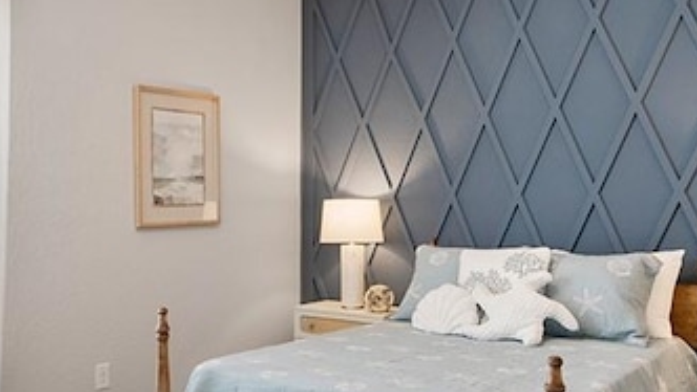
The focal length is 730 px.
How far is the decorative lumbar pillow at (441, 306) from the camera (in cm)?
330.3
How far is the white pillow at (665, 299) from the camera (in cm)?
321.0
